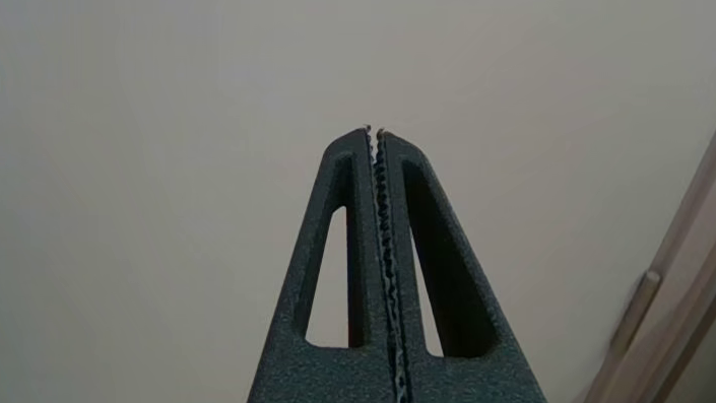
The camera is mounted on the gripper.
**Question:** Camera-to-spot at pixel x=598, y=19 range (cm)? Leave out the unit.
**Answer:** 49.2

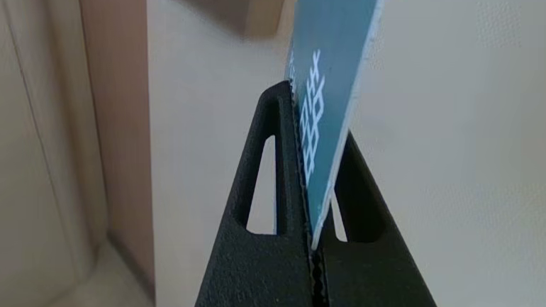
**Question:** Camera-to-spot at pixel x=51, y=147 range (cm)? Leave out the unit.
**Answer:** 69.5

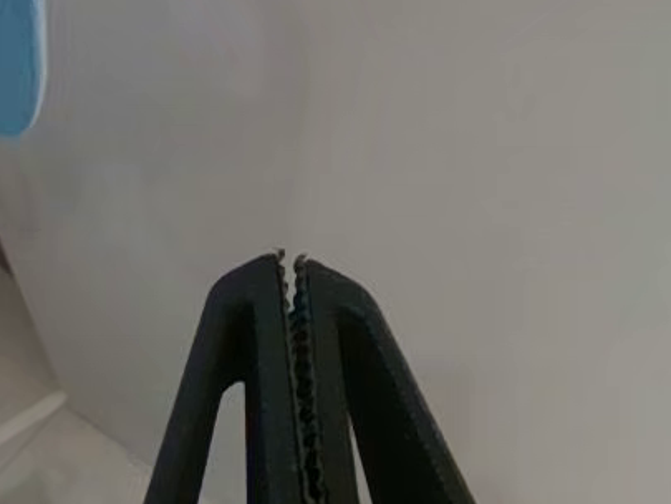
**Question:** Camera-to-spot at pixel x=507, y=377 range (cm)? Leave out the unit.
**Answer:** 52.3

